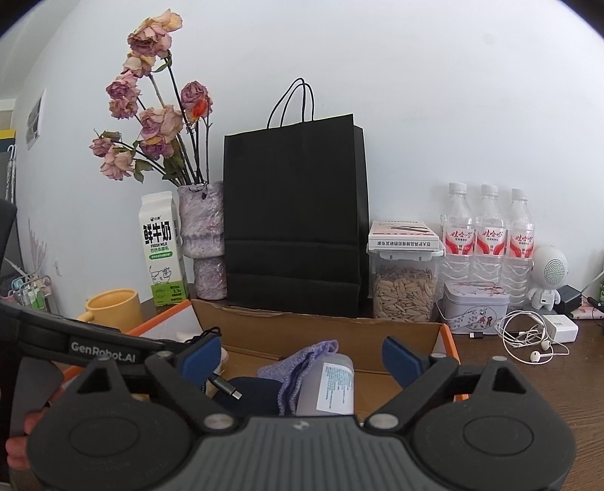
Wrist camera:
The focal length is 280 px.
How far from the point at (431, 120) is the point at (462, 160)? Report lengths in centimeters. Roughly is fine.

roughly 9 cm

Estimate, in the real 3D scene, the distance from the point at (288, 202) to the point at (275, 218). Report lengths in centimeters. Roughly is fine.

roughly 4 cm

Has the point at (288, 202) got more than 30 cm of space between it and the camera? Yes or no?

yes

